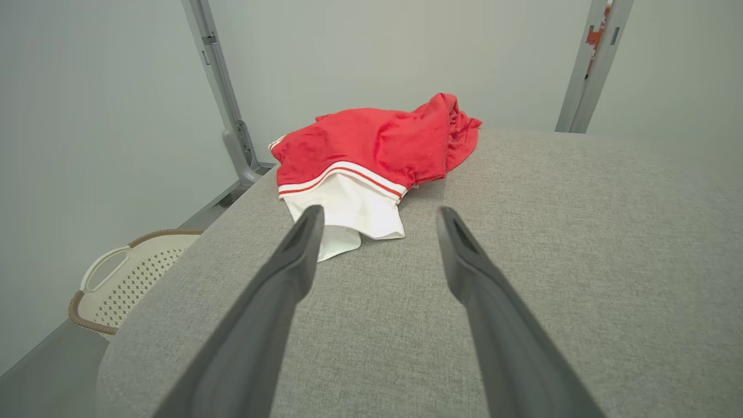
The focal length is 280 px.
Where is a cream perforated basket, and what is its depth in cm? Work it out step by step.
Location: (101, 303)
Endpoints: (80, 326), (162, 230)
Apparent size = sqrt((162 - 80)**2 + (326 - 230)**2) = 126 px
Real size ~ 23.8 cm
Depth = focal length * real size / apparent size = 280 * 23.8 / 126 = 52.9 cm
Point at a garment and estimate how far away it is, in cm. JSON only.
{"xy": [367, 152], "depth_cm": 31.4}
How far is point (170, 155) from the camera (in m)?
0.699
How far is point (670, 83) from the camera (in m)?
0.602
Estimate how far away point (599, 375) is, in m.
0.168
